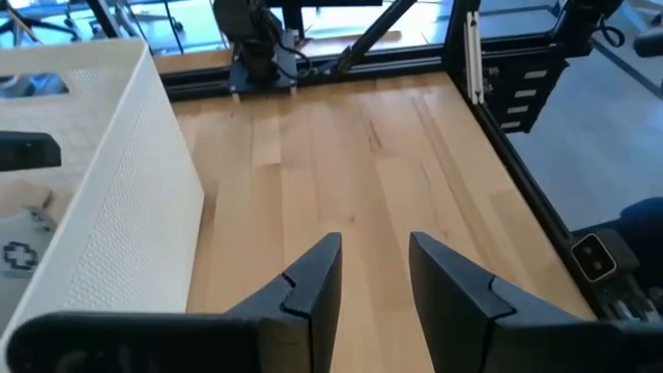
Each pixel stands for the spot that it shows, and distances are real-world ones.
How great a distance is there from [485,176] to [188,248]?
419 millimetres

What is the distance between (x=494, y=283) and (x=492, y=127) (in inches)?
21.57

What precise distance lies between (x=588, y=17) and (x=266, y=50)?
0.601m

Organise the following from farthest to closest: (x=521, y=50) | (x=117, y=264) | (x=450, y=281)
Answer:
(x=521, y=50), (x=117, y=264), (x=450, y=281)

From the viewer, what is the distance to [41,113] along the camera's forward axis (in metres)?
0.371

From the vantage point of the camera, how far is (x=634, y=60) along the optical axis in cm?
216.0

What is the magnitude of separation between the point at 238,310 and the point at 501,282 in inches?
2.09

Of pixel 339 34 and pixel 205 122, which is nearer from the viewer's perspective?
pixel 205 122

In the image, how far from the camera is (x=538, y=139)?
1.742 m

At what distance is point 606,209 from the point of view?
145.2 centimetres

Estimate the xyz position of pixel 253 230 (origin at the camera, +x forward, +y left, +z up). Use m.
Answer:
(0.449, 0.109, -0.054)

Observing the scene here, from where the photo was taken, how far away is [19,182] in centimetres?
40.3

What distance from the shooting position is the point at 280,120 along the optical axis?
0.588 meters

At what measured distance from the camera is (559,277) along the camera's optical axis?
0.393 meters

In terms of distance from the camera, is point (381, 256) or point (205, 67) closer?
point (381, 256)

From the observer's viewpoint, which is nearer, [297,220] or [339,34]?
[297,220]

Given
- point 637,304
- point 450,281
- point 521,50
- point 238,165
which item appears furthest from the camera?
point 521,50

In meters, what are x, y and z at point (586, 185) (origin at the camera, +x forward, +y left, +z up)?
(1.538, -1.169, 0.019)

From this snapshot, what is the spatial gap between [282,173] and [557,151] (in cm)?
169.3

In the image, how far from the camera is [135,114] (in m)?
0.288

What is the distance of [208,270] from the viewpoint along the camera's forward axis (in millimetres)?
413

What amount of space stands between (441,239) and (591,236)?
15.9 cm

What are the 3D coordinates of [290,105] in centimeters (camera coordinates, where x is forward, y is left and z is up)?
(61.4, 8.0, 15.5)
